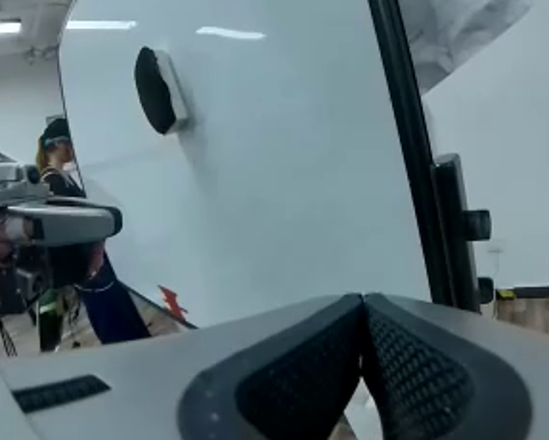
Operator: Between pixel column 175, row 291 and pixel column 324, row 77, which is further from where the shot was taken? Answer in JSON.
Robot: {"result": "pixel column 175, row 291"}
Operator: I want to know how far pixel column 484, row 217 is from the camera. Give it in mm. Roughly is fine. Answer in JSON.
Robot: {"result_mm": 182}
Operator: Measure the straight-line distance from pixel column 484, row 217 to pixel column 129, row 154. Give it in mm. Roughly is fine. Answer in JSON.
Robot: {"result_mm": 639}
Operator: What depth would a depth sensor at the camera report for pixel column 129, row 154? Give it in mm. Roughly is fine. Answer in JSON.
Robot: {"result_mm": 599}
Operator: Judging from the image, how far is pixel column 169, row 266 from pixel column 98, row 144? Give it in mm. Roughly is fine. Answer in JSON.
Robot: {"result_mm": 394}
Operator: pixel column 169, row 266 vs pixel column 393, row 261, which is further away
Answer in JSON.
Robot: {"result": "pixel column 169, row 266"}
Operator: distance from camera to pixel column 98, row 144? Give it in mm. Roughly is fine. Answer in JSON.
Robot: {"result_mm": 751}
